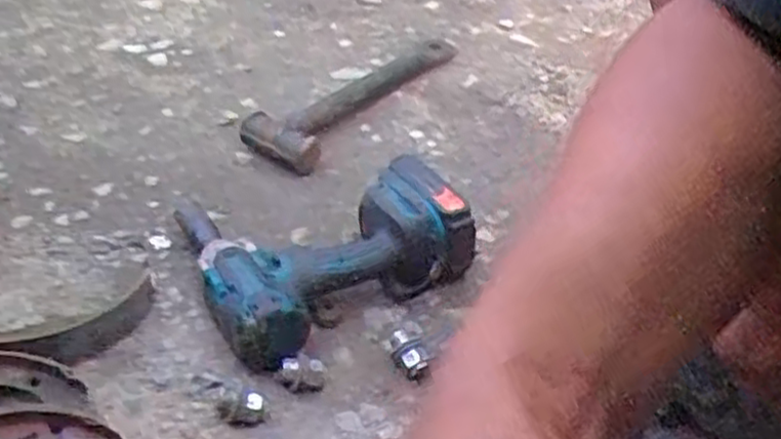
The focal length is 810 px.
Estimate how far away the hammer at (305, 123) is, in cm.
99.4
